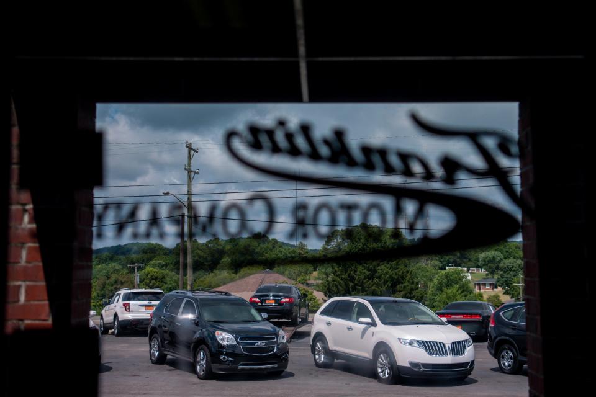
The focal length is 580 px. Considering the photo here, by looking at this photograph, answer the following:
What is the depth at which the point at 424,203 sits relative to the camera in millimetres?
3512

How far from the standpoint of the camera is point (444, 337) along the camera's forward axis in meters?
11.6

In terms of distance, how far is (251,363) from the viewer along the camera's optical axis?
39.0 feet

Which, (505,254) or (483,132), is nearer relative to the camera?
(483,132)

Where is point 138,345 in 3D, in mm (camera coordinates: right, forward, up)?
(-5058, 18484, -4683)

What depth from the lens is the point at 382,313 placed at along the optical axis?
1266 centimetres

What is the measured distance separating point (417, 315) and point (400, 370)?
187cm

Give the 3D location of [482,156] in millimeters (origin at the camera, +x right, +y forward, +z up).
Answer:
(1110, 3498, 256)

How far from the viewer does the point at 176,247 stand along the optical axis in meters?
6.78

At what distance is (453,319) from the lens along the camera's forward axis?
61.6 ft

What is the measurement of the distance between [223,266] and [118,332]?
1973cm

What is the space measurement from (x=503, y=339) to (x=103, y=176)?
11.5 metres

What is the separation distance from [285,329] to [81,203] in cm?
1957

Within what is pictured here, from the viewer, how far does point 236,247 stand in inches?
146

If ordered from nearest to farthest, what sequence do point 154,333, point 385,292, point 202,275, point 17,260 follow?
point 17,260, point 202,275, point 154,333, point 385,292

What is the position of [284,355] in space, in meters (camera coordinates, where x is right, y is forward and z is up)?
(-0.30, 12.37, -3.33)

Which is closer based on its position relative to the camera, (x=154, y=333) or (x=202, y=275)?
(x=202, y=275)

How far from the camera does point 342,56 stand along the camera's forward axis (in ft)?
10.1

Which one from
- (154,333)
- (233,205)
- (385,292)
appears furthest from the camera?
(385,292)

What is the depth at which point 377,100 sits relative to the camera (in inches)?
137

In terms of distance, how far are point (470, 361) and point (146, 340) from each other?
12676mm

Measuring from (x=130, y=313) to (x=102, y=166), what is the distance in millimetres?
19230

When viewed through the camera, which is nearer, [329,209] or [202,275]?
[329,209]
